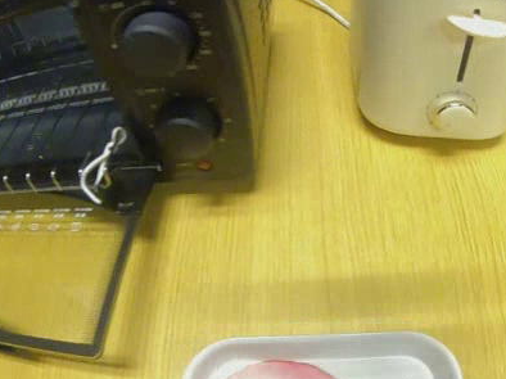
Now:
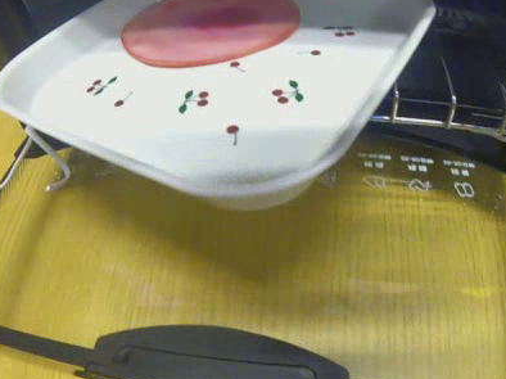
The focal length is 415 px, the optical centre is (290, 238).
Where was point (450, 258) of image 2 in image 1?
[90, 265]
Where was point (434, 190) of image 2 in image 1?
[103, 222]
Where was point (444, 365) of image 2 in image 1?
[65, 327]
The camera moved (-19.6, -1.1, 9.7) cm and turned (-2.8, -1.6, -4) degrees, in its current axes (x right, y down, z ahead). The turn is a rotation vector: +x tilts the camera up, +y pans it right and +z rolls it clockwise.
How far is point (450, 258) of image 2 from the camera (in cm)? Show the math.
Same point in image 1: (90, 265)
Lens distortion: too large to triangulate
Depth by eye ≈ 16.5 cm
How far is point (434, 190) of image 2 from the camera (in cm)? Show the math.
Same point in image 1: (103, 222)
Lens distortion: too large to triangulate
Depth by eye ≈ 18.7 cm
